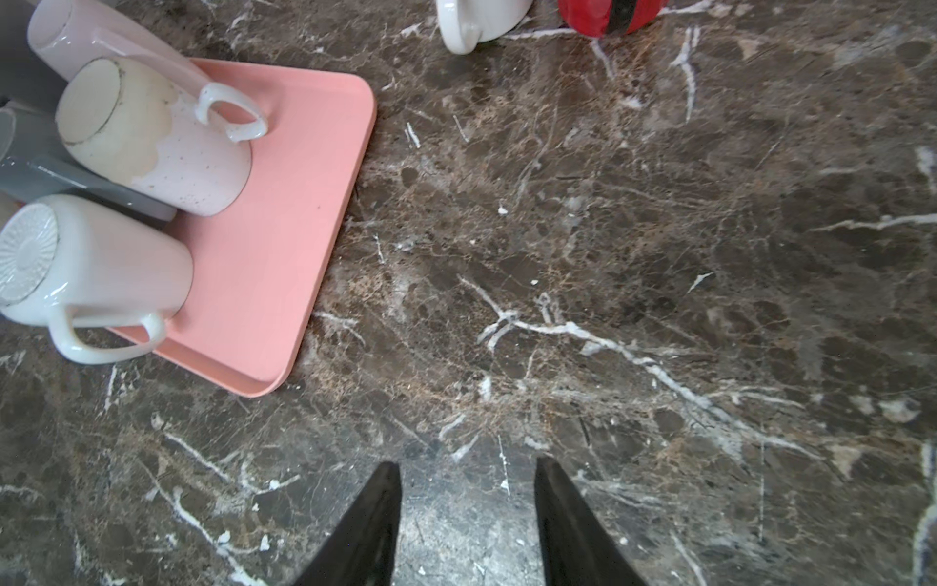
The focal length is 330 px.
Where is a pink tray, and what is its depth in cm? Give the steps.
Pixel: (261, 247)
Opposite edges: (235, 393), (287, 68)
Apparent size = √((287 − 235)² + (393 − 68)²) = 329 px
True size ≈ 28.0 cm
Depth = focal length × true size ÷ apparent size = 330 × 28.0 ÷ 329 = 28.1 cm
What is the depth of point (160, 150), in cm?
24.7
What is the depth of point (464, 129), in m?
0.267
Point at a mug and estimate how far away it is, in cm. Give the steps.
Pixel: (148, 135)
Opposite edges: (133, 189), (176, 85)
Apparent size = √((176 − 133)² + (189 − 85)²) = 113 px
True size ≈ 8.3 cm
Depth = focal length × true size ÷ apparent size = 330 × 8.3 ÷ 113 = 24.2 cm
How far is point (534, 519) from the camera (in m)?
0.207
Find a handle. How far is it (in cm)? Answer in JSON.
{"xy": [216, 92], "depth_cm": 26.0}
